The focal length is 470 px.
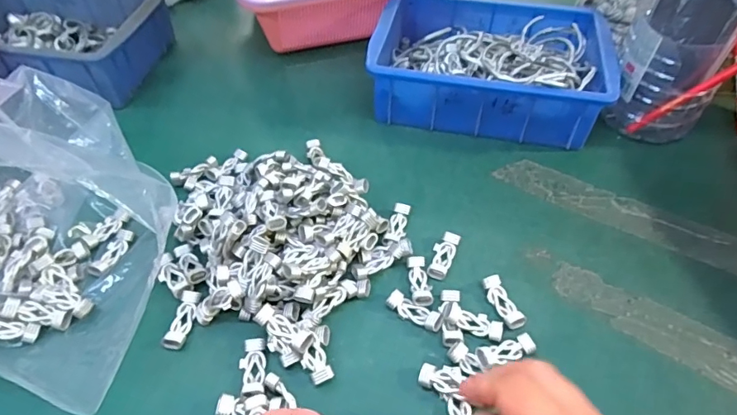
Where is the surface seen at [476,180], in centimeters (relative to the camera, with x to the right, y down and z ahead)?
(10.6, -2.6, 45.9)

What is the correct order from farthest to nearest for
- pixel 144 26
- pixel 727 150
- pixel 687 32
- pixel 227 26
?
pixel 227 26 → pixel 144 26 → pixel 727 150 → pixel 687 32

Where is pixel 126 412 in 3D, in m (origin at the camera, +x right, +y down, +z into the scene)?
(-0.160, 0.136, 0.310)

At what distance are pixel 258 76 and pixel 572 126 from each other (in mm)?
365

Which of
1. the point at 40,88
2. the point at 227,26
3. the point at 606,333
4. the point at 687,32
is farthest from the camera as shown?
the point at 227,26

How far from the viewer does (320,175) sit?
1.319 feet

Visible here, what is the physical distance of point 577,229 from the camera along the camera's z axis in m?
0.416

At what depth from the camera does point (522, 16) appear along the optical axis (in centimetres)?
55.3

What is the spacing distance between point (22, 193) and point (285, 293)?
0.898 feet

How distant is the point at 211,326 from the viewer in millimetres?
353

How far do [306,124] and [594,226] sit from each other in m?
0.307

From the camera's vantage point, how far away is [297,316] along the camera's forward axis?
1.155 ft

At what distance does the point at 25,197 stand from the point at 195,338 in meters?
0.227

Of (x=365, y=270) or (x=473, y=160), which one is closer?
(x=365, y=270)

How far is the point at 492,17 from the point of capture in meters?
0.558

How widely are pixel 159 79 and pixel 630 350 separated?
0.567m

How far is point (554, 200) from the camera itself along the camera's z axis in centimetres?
43.9

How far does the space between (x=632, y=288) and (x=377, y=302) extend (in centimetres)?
20.9

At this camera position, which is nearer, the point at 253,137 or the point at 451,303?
the point at 451,303

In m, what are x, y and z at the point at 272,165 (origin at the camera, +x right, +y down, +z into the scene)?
(-0.088, -0.038, 0.426)

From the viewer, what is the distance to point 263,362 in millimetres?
333

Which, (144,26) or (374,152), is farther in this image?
(144,26)

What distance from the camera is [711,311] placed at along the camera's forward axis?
0.366 m
